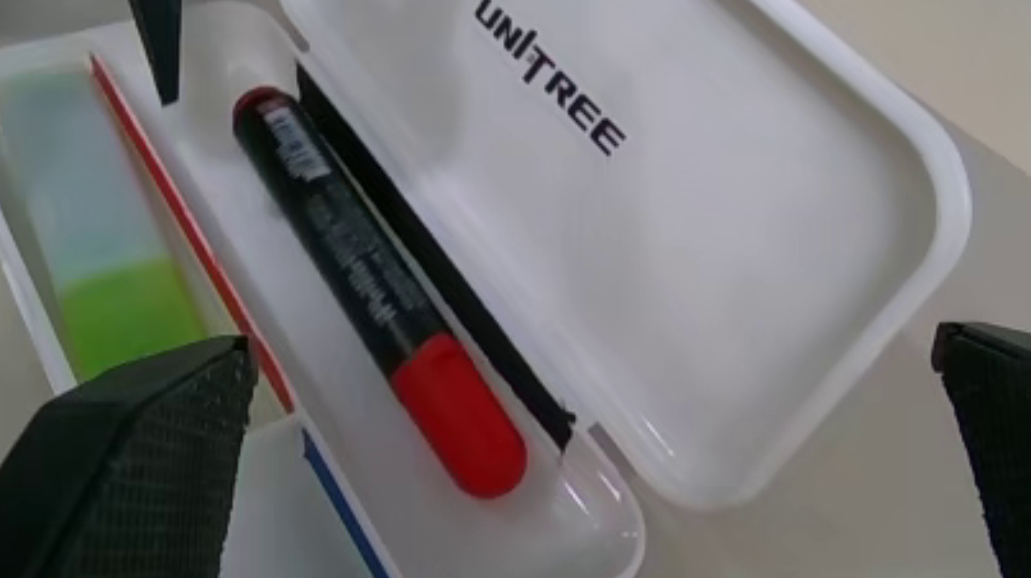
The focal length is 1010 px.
For my lab report, what is the width of the red marker (cm)? Reply in plain English.
Answer: Something like 1.7 centimeters.
